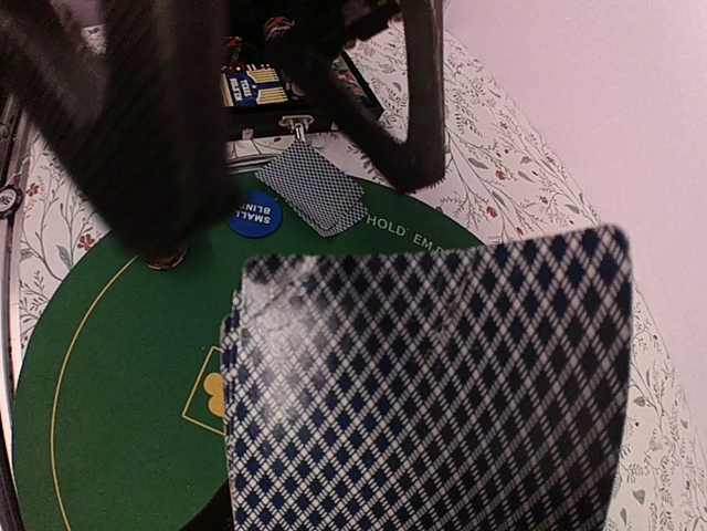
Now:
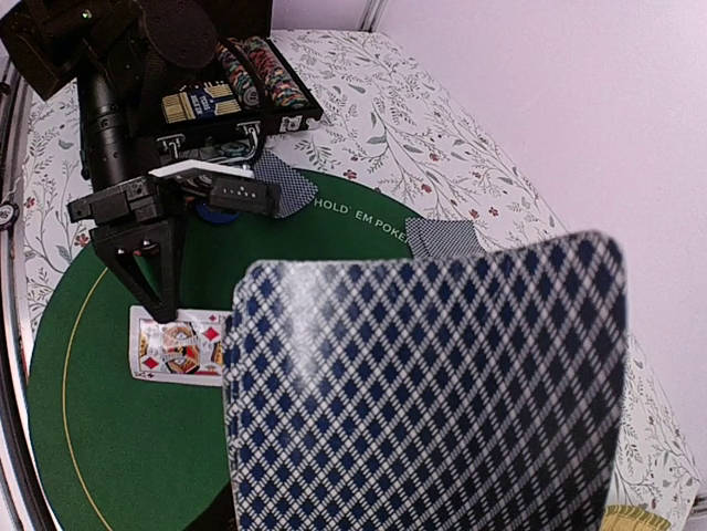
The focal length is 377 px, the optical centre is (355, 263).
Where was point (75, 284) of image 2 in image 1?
[75, 295]
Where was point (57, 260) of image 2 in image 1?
[56, 264]
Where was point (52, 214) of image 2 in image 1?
[56, 206]
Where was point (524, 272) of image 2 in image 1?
on the gripper
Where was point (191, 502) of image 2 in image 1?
out of view
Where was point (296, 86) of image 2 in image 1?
[354, 79]
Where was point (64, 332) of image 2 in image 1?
[57, 354]
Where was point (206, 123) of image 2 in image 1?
[246, 112]
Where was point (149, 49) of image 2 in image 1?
moved
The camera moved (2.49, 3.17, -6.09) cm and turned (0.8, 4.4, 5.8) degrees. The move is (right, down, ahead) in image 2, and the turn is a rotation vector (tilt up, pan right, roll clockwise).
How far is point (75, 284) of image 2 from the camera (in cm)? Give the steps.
Same point in image 1: (75, 295)
Lens distortion: too large to triangulate
Estimated depth ≈ 27.1 cm
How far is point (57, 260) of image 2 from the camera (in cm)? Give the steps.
Same point in image 1: (56, 264)
Lens distortion: too large to triangulate
Estimated depth ≈ 27.6 cm
